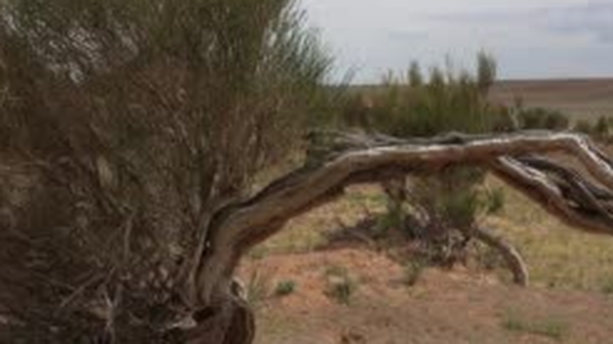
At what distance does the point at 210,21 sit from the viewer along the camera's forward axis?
10550mm

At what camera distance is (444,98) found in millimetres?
28467

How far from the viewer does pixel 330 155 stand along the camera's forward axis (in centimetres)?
1075

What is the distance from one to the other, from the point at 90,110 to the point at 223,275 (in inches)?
59.7

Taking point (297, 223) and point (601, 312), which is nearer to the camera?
point (601, 312)

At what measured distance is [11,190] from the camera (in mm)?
11238

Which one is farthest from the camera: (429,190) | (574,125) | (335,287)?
(574,125)

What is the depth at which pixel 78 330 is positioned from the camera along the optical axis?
1086 cm

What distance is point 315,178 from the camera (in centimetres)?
1055

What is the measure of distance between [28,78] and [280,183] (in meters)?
1.94

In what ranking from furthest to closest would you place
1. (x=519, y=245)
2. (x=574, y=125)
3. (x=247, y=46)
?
1. (x=574, y=125)
2. (x=519, y=245)
3. (x=247, y=46)

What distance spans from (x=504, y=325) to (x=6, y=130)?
9.39 m

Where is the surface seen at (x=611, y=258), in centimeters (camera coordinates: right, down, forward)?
(520, 146, 2600)

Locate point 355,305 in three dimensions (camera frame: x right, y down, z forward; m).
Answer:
(0.61, 1.68, 19.28)

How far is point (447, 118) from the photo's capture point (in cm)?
2814

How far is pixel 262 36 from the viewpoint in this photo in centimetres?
1077

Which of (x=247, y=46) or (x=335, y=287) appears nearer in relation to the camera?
(x=247, y=46)

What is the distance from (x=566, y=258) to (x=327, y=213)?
17.0ft

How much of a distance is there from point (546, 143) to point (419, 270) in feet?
35.7

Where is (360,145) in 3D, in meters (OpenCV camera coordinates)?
(0.38, -0.18, 10.79)

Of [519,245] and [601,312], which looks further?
[519,245]

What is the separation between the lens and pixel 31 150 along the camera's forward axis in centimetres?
1100

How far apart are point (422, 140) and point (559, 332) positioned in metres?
8.32
